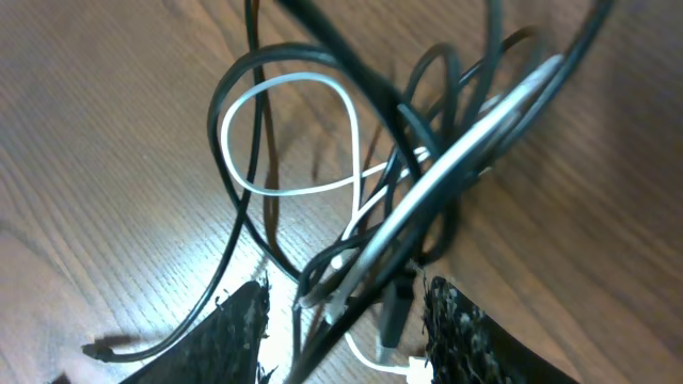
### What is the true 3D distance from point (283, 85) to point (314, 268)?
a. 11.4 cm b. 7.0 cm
a

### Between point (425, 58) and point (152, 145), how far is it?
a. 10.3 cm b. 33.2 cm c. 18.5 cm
c

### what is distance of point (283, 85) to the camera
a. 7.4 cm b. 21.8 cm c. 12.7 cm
b

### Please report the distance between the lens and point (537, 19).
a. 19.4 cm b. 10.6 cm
a

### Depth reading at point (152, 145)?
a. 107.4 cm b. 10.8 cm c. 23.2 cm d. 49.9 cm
c

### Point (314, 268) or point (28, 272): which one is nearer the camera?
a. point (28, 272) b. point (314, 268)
b

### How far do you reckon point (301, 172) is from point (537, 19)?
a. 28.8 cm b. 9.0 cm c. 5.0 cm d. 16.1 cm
d

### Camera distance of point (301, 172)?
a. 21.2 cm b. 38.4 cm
a

